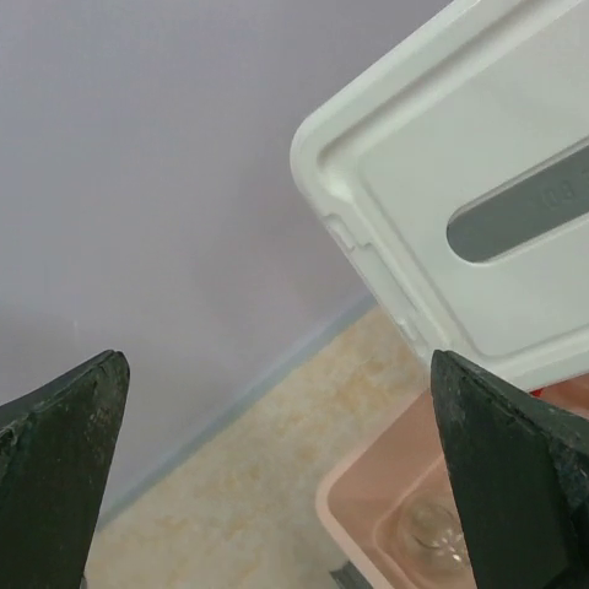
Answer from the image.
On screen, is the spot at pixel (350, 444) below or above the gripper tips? below
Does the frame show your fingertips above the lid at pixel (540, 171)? no
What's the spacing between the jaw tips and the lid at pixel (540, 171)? about 20 centimetres
